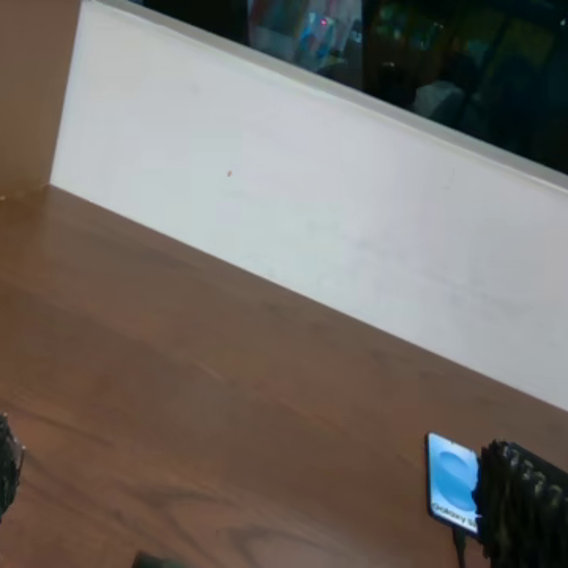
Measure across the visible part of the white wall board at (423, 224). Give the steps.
Physical size ≈ 36.9 cm
Endpoints: (379, 327), (463, 134)
Size in the image = √((463 − 379)² + (327 − 134)²) = 210 px
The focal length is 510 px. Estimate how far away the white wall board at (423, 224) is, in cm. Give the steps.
Depth = focal length × physical size ÷ size in the image = 510 × 36.9 ÷ 210 = 89.6 cm
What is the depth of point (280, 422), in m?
0.657
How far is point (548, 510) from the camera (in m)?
0.078
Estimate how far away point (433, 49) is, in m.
0.829
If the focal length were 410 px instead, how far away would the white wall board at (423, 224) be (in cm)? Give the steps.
Depth = focal length × physical size ÷ size in the image = 410 × 36.9 ÷ 210 = 72.0 cm
